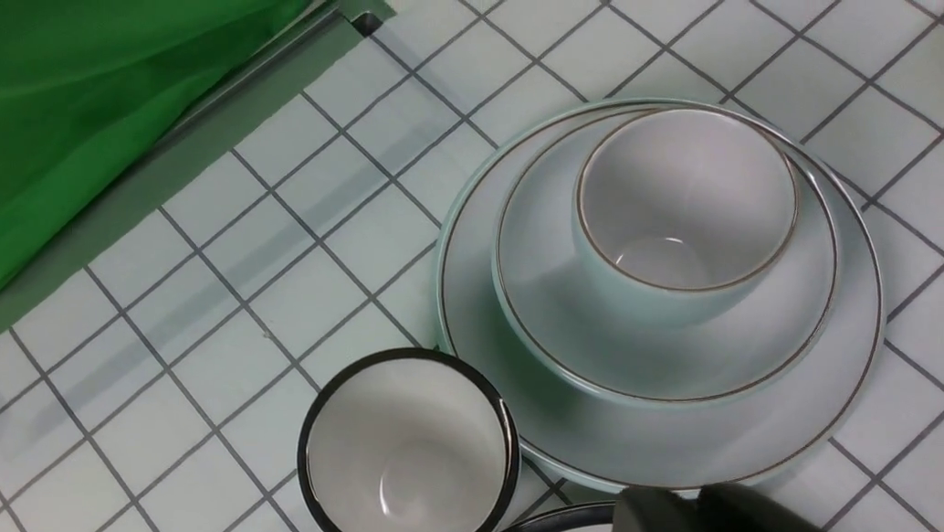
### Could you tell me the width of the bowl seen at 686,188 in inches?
2.8 in

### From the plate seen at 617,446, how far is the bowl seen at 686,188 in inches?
4.1 in

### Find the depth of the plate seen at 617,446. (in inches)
13.1 in

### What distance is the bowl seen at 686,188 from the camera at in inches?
12.5 in

